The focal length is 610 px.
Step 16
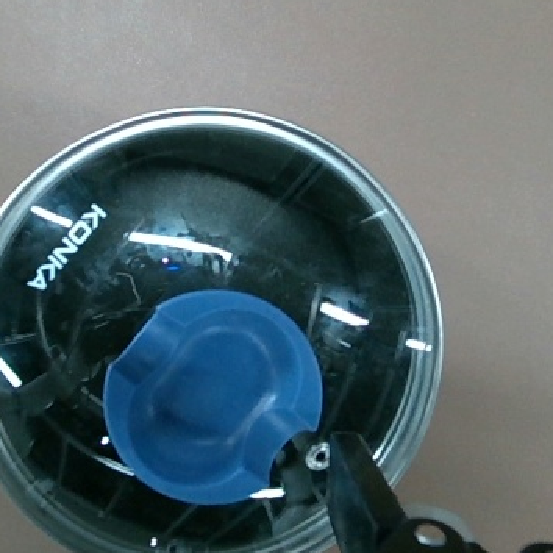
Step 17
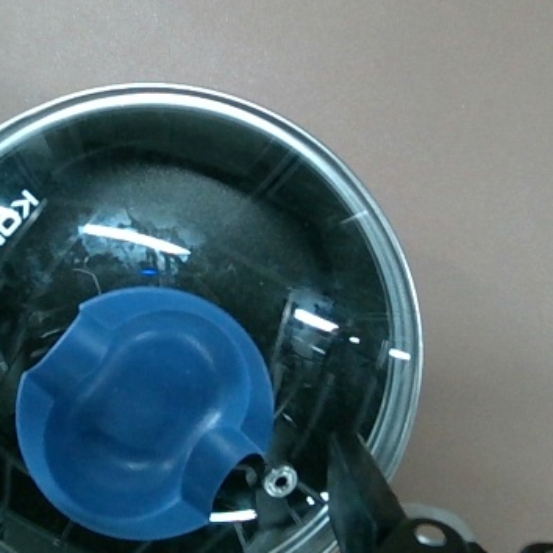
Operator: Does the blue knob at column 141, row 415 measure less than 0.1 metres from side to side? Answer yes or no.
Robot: Yes.
